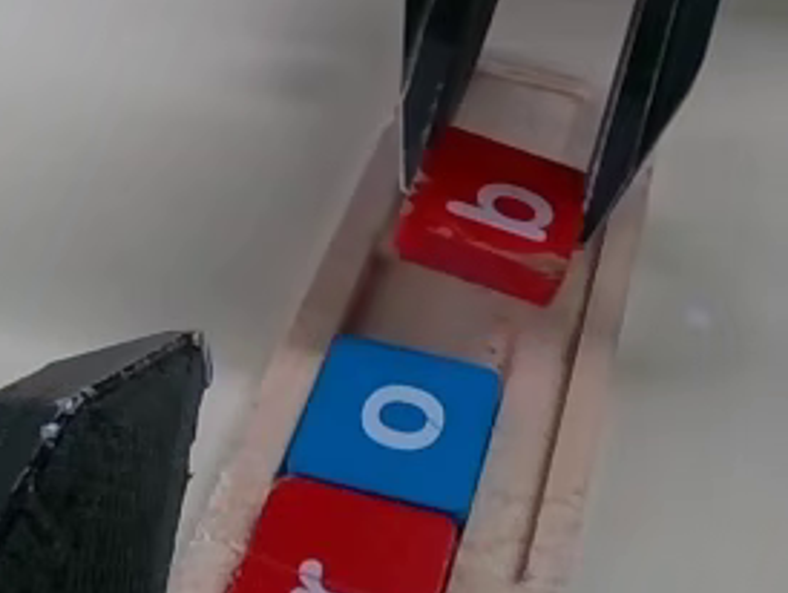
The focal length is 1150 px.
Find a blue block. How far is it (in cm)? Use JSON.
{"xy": [398, 418], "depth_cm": 18.6}
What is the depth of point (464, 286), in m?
0.212
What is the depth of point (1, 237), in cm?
20.8
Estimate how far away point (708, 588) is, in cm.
17.6
